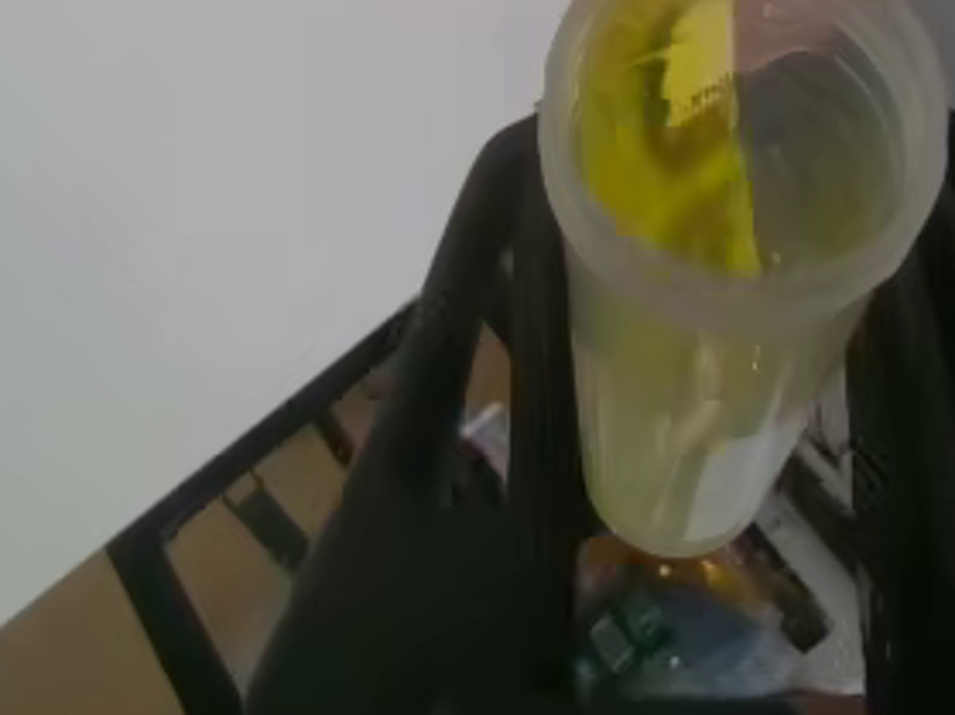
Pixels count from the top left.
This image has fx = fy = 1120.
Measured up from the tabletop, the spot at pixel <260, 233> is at 0.0 cm.
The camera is 19.5 cm above the tabletop.
